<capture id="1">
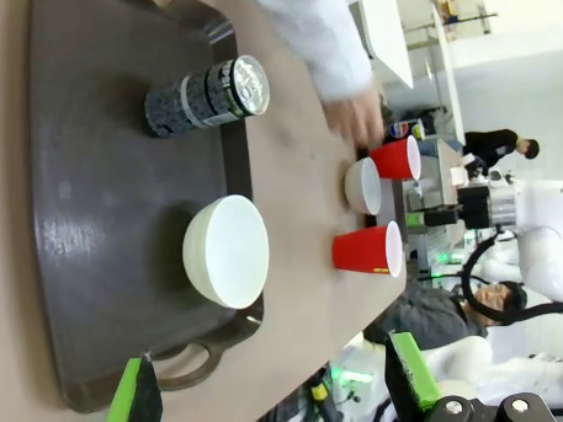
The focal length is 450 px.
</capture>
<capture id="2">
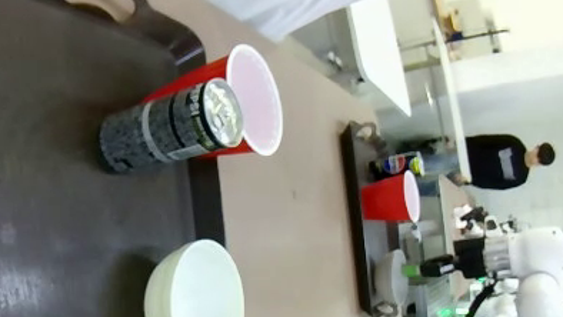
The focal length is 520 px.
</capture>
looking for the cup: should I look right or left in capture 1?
right
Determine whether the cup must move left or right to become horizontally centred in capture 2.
left
